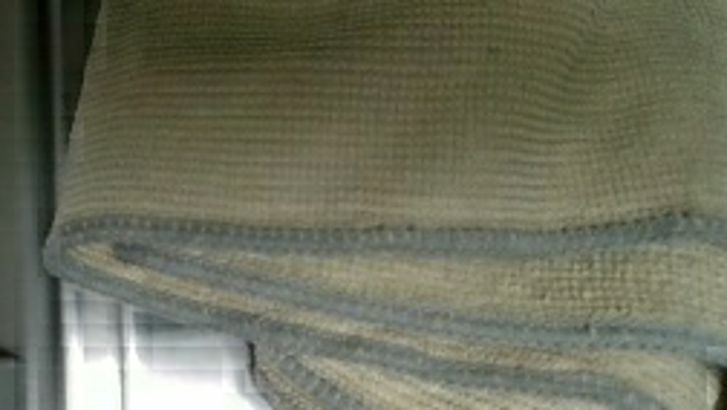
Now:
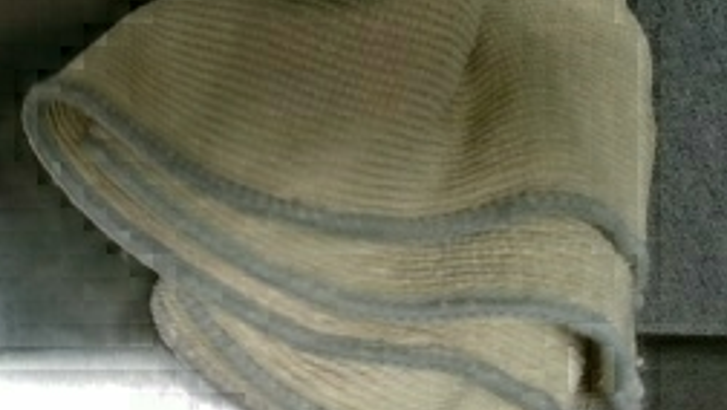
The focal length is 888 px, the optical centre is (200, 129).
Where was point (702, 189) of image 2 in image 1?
out of view
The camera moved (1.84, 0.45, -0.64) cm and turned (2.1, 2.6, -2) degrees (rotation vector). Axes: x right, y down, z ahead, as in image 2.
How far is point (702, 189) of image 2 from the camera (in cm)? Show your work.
Match in image 1: out of view, so can't triangulate
Depth by eye: about 40.6 cm
